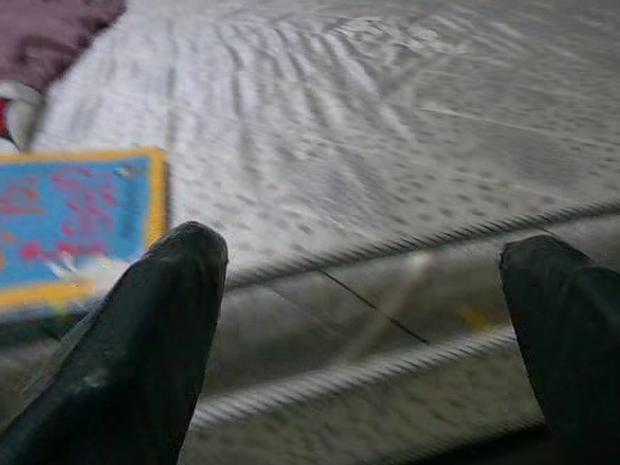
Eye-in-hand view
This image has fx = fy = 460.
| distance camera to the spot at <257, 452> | 30.3 cm |
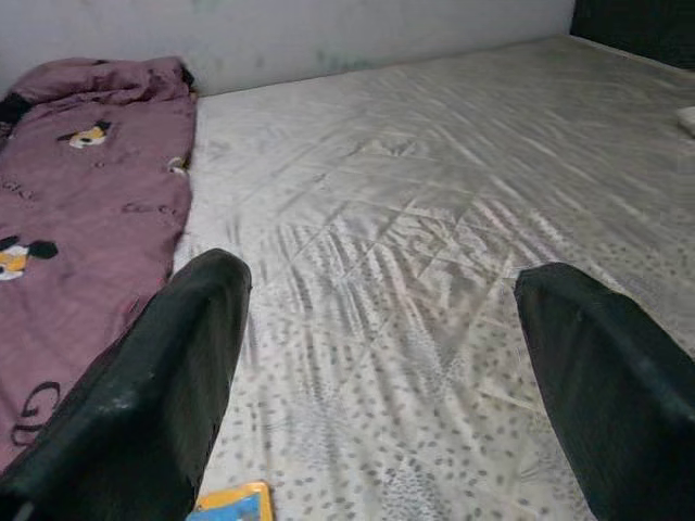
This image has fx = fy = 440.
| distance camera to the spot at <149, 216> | 75.9 cm |
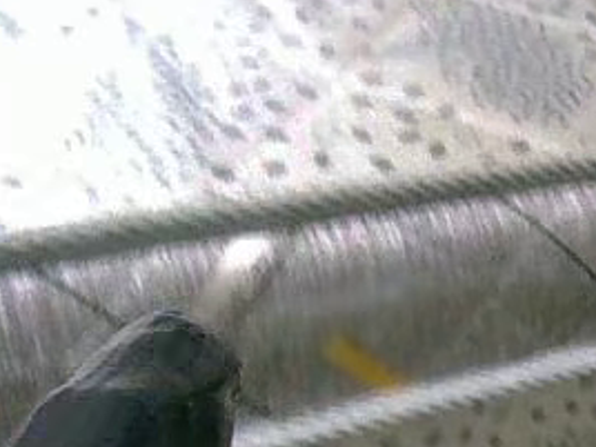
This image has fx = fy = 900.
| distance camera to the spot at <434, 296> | 29.3 cm |
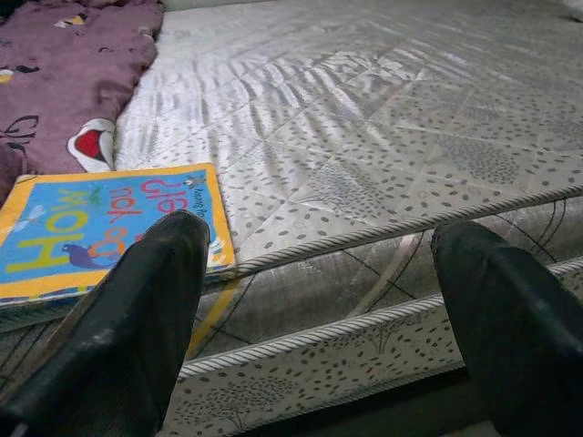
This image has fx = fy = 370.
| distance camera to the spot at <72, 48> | 80.8 cm |
